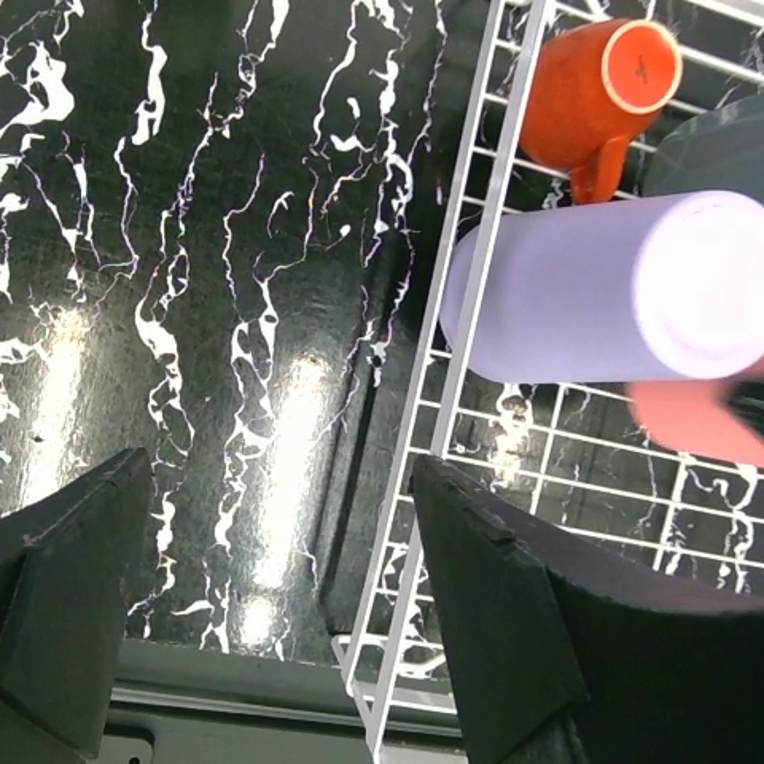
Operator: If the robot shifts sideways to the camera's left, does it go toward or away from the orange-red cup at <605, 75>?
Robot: Away from
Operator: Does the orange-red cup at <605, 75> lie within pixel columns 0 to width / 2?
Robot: No
